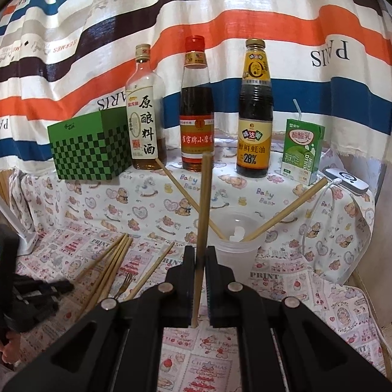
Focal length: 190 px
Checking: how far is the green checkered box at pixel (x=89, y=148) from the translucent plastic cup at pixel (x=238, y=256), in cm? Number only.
31.2
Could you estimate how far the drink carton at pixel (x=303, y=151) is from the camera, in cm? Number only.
26.8
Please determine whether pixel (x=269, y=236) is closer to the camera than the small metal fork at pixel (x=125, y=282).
No.
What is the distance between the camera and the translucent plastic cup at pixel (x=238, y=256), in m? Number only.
0.232
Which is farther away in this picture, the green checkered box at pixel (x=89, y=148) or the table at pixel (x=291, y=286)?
green checkered box
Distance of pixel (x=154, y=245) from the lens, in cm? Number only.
36.9
